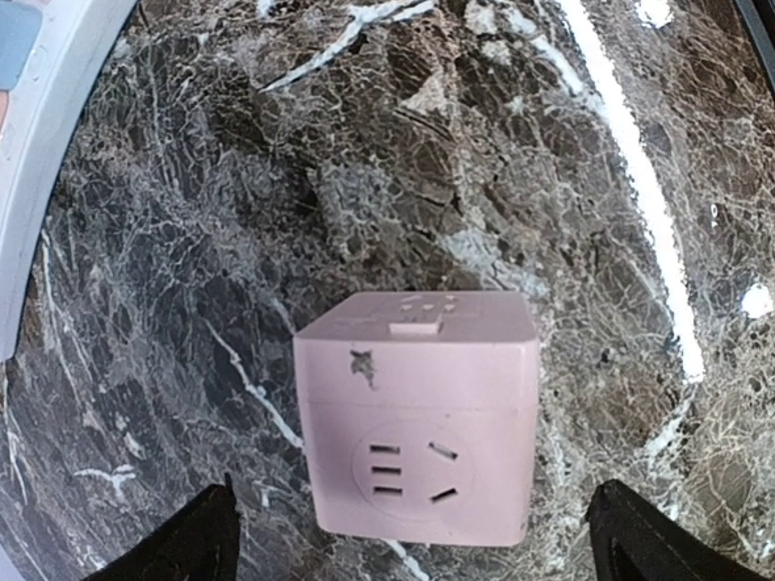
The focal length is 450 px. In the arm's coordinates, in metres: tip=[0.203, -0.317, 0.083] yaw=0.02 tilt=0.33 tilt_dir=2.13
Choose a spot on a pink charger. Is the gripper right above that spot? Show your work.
Pink charger: pixel (418, 381)
Going straight down, the gripper lands at: (427, 488)
Offset right in the image ≈ -0.002 m
Offset up in the image ≈ 0.029 m
Image right, in the arm's axes = (cos(yaw), sin(yaw)) = (cos(0.02), sin(0.02)) = (1.000, 0.020)
Image up, in the arm's axes = (-sin(yaw), cos(yaw)) = (-0.020, 1.000)
Move = offset right × image right + offset up × image up = -0.002 × (1.000, 0.020) + 0.029 × (-0.020, 1.000) = (-0.003, 0.029) m
Goal = tip + move = (0.203, -0.317) + (-0.003, 0.029) = (0.200, -0.288) m
Distance to move = √((-0.003)² + 0.029²) = 0.029 m
Lined up (within 0.02 m)? 0.029 ≥ 0.02, so no
